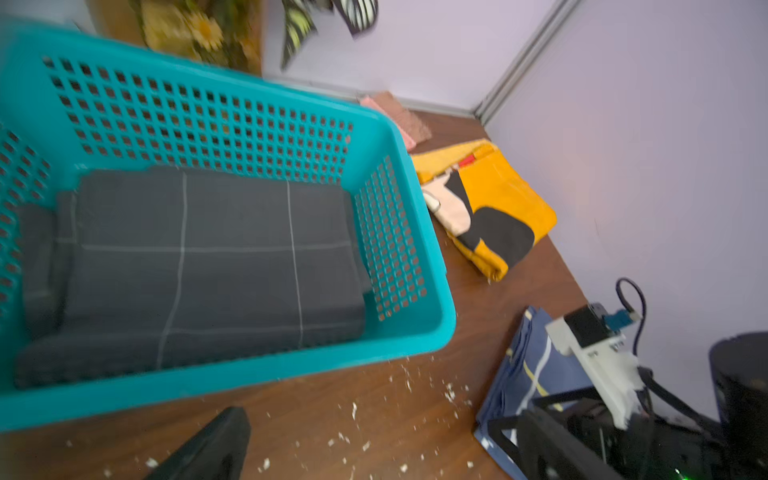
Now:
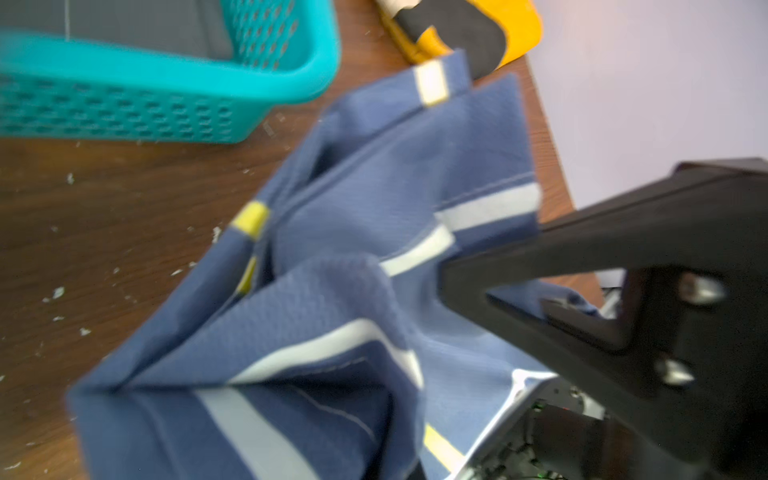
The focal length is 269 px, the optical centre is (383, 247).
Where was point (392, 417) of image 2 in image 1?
moved
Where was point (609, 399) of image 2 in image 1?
moved
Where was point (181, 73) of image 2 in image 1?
[392, 350]
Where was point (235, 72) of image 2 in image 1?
[412, 342]
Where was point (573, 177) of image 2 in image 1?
hidden
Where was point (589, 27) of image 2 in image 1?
[594, 218]
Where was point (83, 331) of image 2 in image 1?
out of view
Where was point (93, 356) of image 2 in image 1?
out of view
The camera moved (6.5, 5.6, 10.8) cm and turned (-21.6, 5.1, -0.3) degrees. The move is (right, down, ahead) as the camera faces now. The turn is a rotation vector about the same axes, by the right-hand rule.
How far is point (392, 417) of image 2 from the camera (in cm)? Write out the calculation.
Match in image 1: it moved, so can't triangulate
Depth ~ 8.3 cm
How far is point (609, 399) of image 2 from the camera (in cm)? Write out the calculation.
Match in image 1: it moved, so can't triangulate
Depth ~ 7.8 cm
